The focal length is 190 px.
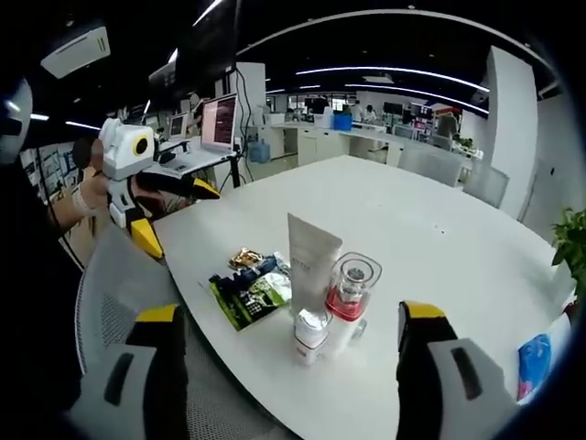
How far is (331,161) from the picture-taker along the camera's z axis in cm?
104.0

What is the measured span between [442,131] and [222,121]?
3.81 m

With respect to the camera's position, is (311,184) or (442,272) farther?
(311,184)

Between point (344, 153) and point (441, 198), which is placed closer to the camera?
point (441, 198)

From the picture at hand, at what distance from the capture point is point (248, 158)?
3820 mm

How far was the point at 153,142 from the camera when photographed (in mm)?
204

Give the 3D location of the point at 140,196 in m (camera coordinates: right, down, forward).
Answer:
(-0.218, -0.034, 0.217)

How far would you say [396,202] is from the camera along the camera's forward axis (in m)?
0.61

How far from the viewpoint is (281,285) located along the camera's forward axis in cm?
33.0

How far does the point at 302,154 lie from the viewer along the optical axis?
310.7 cm

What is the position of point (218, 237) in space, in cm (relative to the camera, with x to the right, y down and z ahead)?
(-18.2, 4.5, 45.9)

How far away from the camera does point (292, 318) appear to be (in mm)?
275

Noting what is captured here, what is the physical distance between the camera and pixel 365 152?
10.405 ft

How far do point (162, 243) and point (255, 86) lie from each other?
4.76 metres

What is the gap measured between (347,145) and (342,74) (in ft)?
11.59

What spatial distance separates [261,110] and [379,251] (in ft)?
13.98

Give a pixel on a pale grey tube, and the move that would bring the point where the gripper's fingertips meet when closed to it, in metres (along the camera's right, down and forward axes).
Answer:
[309,258], offset (0.006, -0.019, 0.047)

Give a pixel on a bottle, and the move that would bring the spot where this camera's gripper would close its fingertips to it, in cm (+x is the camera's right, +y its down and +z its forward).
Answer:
(346, 295), offset (3.6, 1.0, 2.4)

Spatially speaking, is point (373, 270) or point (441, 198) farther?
point (441, 198)

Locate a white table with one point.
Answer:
[439, 230]
